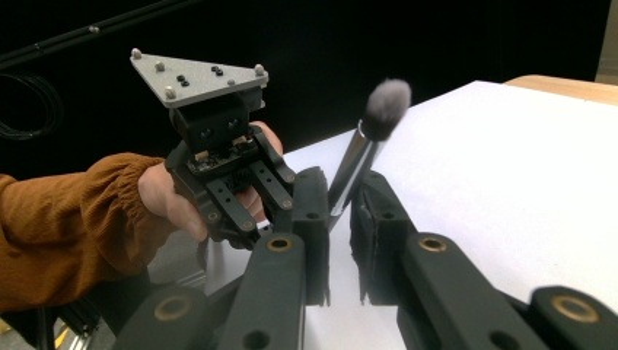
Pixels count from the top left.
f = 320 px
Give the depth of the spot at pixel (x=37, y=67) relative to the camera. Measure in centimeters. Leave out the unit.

82.2

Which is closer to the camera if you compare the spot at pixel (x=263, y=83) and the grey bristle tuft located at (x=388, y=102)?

grey bristle tuft located at (x=388, y=102)

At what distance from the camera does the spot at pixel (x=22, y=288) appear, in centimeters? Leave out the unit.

30.0

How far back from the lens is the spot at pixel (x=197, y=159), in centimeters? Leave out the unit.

21.1

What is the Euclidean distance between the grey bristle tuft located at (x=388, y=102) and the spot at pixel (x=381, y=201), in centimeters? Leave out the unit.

2.5

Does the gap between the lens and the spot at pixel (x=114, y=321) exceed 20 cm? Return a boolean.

true

